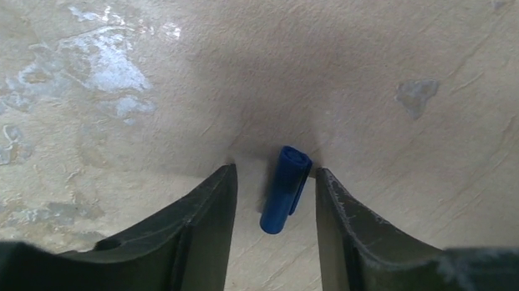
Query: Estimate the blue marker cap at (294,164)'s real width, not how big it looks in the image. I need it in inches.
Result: 0.5
